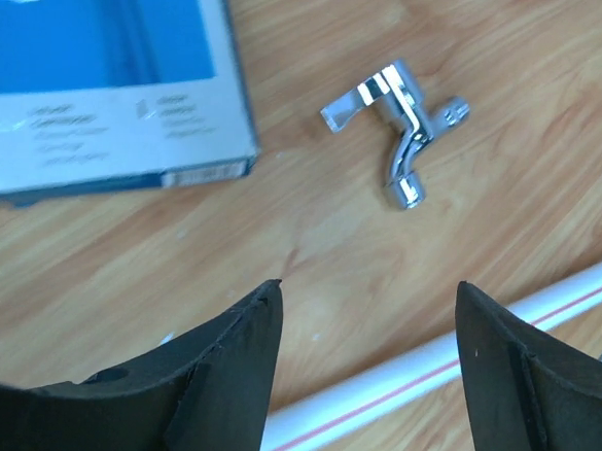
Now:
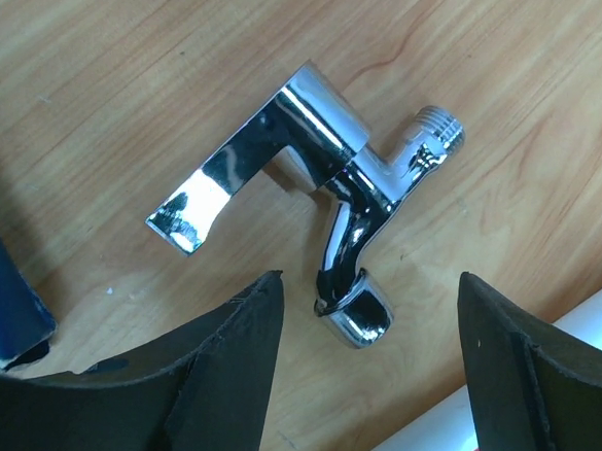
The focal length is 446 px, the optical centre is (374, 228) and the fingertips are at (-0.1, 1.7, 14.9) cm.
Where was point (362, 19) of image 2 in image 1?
[420, 50]
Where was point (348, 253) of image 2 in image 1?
[406, 158]
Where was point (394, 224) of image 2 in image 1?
[426, 158]
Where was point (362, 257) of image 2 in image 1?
[412, 164]
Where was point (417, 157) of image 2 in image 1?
[446, 116]
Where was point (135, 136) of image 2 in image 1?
[306, 81]
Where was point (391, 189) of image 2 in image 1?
[431, 130]
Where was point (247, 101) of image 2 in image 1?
[361, 76]
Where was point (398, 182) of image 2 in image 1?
[435, 128]
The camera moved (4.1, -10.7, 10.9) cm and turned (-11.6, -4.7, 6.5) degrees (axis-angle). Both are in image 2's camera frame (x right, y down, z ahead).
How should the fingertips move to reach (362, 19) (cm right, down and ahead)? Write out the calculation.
In image 1: (420, 50)
Lens distortion: small
Without the rotation = (420, 50) rotated by (11.6, 4.7, -6.5) degrees = (436, -75)
Parallax in y = -75 - 19 = -94 px
Pixels from centre = -75 - 228 = -303 px
Depth = (focal length × move down - pixels from centre × move ahead) / parallax = (446 × (-10.7) - (-303) × 10.9) / (-94) = (-4772.2 - (-3302.7)) / (-94) = -1469.5 / (-94) = 15.6 cm
Right of the camera = (x - centre x) × depth / focal length = (362 - 374) × 15.6 / 446 = -0.4 cm
Down from the camera = (y - centre y) × depth / focal length = (19 - 228) × 15.6 / 446 = -7.3 cm
Offset = (right, down, depth) - fingertips = (-0.4, -7.3, 15.6) - (-0.1, 1.7, 14.9) = (-0.3, -9.0, 0.7) cm
Is that point where the fingertips would close? no
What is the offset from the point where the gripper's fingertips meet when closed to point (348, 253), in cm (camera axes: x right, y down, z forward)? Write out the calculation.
In image 1: (406, 158)
Lens distortion: small
Without the rotation = (406, 158) rotated by (11.6, 4.7, -6.5) degrees = (432, 54)
Parallax in y = 54 - 253 = -199 px
Pixels from centre = 54 - 228 = -174 px
Depth = (focal length × move down - pixels from centre × move ahead) / parallax = (446 × (-10.7) - (-174) × 10.9) / (-199) = (-4772.2 - (-1896.6)) / (-199) = -2875.6 / (-199) = 14.5 cm
Right of the camera = (x - centre x) × depth / focal length = (348 - 374) × 14.5 / 446 = -0.8 cm
Down from the camera = (y - centre y) × depth / focal length = (253 - 228) × 14.5 / 446 = 0.8 cm
Offset = (right, down, depth) - fingertips = (-0.8, 0.8, 14.5) - (-0.1, 1.7, 14.9) = (-0.7, -0.9, -0.4) cm
Is that point where the fingertips would close? yes
